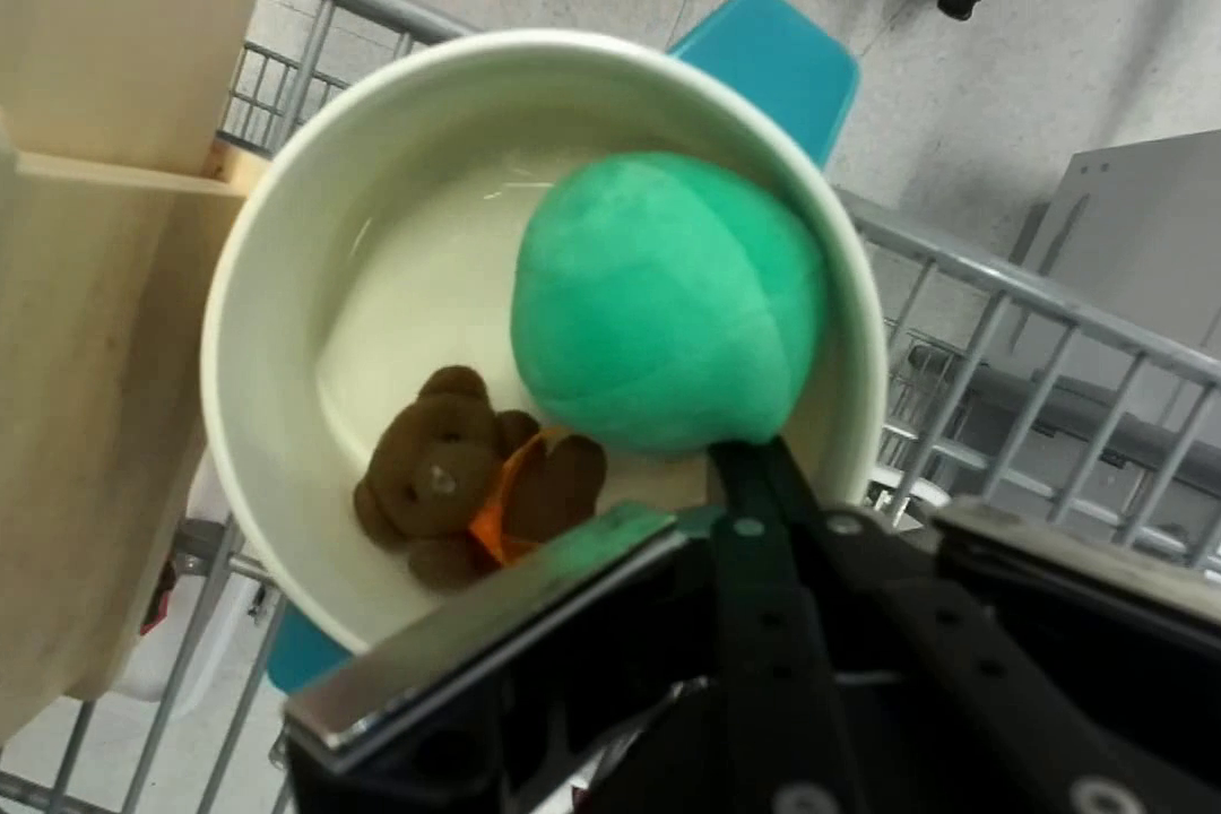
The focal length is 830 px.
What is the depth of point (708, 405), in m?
0.15
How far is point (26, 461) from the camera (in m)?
0.14
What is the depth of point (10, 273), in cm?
11.8
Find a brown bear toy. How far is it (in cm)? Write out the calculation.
Pixel: (467, 465)
Edge pixels: (423, 582), (524, 413)
Span in the image = √((524 - 423)² + (582 - 413)²) = 197 px
Actual span ≈ 4.2 cm
Distance = focal length · actual span / span in the image = 830 · 4.2 / 197 = 17.7 cm
